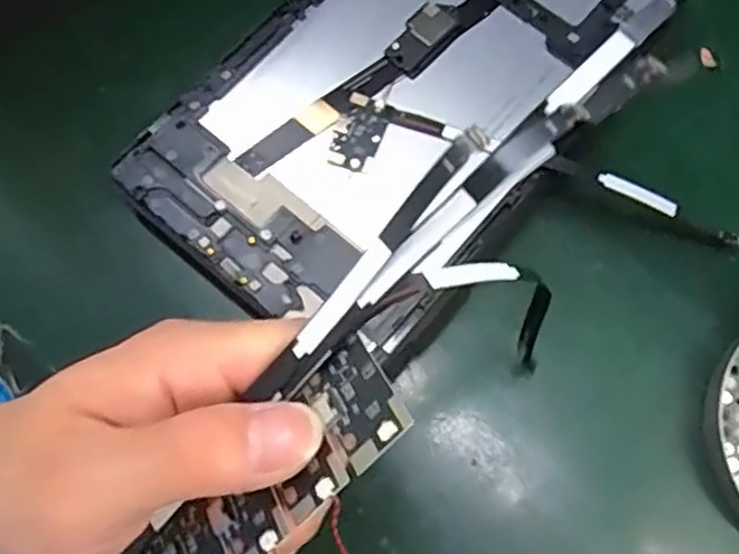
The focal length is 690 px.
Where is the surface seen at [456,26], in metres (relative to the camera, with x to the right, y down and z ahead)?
(0.041, -0.118, 0.324)

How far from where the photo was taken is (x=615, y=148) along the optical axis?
1.076 feet

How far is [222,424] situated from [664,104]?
274 millimetres

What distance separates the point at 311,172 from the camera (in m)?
0.31

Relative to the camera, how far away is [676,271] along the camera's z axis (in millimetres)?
307

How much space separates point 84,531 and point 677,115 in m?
0.31

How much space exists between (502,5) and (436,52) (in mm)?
42

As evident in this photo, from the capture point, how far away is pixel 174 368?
18.9 centimetres

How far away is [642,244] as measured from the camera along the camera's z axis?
311 mm

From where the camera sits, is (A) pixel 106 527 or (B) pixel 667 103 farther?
(B) pixel 667 103

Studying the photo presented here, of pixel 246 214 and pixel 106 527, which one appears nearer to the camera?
pixel 106 527

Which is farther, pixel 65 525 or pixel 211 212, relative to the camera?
pixel 211 212

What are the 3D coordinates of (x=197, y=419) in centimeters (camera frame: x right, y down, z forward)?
(-4.2, 3.5, 17.5)

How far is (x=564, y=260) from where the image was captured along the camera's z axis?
30.9cm

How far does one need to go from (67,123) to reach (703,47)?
33.1 cm

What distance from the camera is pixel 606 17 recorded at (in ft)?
1.06

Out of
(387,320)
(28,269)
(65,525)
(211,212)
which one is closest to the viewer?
(65,525)

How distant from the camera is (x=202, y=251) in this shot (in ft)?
0.99

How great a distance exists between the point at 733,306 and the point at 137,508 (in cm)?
25.6

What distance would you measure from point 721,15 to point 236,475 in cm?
32.8

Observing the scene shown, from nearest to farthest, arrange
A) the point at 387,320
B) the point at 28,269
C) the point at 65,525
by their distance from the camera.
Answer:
the point at 65,525 → the point at 387,320 → the point at 28,269

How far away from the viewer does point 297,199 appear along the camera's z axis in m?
0.30

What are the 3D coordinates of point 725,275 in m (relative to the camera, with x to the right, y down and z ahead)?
(0.161, -0.001, 0.302)
